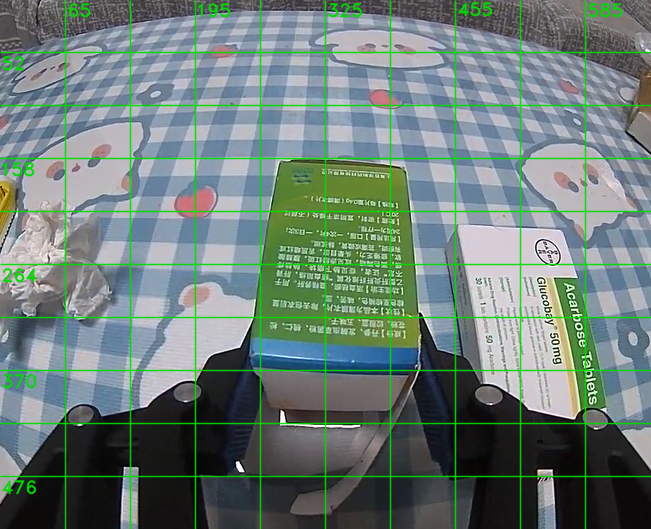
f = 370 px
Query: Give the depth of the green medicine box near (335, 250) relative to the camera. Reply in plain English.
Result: The distance between the camera and the green medicine box near (335, 250) comes out to 11.1 cm.
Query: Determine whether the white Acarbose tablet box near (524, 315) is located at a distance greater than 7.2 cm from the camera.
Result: yes
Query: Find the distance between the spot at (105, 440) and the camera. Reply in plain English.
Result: From the viewpoint of this photo, the spot at (105, 440) is 6.4 cm away.
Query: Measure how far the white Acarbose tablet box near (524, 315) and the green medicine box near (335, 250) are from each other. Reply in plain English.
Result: distance from the white Acarbose tablet box near (524, 315) to the green medicine box near (335, 250) is roughly 8.7 cm
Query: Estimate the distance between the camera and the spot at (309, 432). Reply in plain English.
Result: The spot at (309, 432) lies at roughly 13.4 cm from the camera.
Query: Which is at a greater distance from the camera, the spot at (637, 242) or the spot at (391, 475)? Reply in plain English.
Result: Comparing the spot at (391, 475) and the spot at (637, 242), the more distant object is the spot at (637, 242).
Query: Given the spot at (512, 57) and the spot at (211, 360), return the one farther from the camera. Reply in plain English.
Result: Comparing the spot at (211, 360) and the spot at (512, 57), the more distant object is the spot at (512, 57).
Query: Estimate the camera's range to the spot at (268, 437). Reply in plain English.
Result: Along the camera's viewing axis, the spot at (268, 437) is 13.2 cm out.
